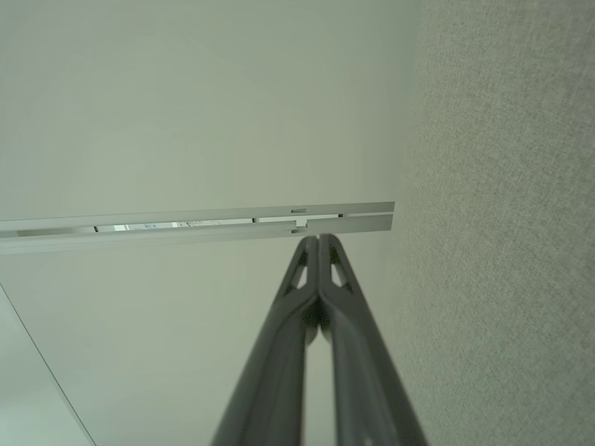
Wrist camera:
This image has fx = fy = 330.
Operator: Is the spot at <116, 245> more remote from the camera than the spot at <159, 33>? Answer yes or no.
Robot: Yes.
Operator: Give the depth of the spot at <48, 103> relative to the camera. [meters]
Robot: 0.63
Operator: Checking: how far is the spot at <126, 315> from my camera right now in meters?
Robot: 0.87
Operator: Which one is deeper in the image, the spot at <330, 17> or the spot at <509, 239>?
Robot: spot at <330, 17>
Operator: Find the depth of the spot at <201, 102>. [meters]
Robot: 0.64
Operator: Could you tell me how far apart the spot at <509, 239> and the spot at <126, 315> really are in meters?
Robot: 0.92
